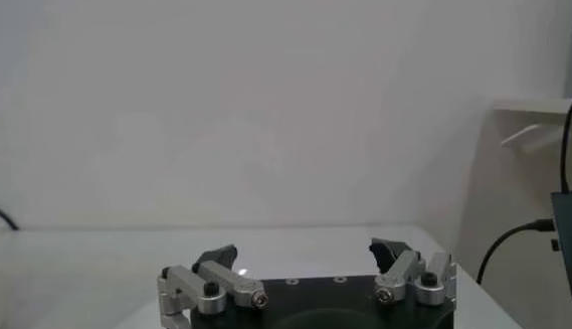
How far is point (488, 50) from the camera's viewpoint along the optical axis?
0.505 meters

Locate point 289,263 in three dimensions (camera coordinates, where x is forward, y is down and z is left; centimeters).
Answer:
(45.9, 13.7, -0.4)

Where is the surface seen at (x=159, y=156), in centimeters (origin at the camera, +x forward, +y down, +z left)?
(55.8, -1.3, 21.3)

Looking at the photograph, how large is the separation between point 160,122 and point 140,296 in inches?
10.82

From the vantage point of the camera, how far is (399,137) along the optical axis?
0.543 metres

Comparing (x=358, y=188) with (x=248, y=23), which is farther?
(x=358, y=188)

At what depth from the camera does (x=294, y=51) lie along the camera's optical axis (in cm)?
51.2

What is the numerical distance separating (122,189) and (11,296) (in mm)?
218

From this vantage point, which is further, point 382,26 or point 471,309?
point 382,26

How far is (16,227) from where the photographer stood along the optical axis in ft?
1.936

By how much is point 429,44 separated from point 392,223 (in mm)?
298

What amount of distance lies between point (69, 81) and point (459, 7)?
0.613 m

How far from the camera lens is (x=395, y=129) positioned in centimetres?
53.9

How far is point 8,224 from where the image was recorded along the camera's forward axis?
587 millimetres

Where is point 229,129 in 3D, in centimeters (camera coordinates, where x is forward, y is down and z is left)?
(54.4, -5.7, 9.2)

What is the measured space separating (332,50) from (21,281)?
537mm

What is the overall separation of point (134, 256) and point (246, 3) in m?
0.412

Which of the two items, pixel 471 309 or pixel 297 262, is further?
pixel 297 262

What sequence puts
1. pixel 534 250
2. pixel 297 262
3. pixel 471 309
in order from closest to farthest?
pixel 471 309 < pixel 297 262 < pixel 534 250

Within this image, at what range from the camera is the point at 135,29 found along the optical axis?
1.669 ft

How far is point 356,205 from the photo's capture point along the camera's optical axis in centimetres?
57.4

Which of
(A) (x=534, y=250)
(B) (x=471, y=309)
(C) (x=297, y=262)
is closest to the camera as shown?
(B) (x=471, y=309)

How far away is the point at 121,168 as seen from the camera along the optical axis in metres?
0.564
